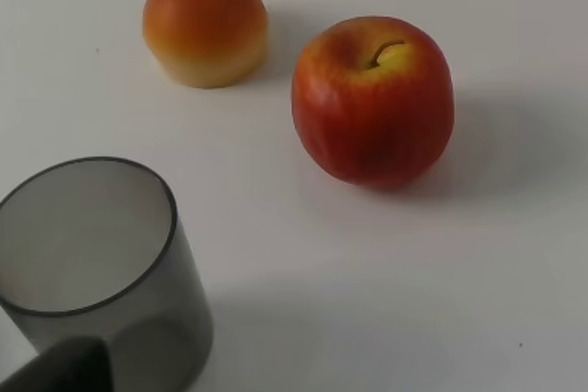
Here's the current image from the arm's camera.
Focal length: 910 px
the grey cup near (93, 272) lateral position vs fingertips	5 in left
end effector tip to the small orange-yellow round fruit near (204, 25) distance	15 in
lateral correction for the red apple near (374, 104)	left
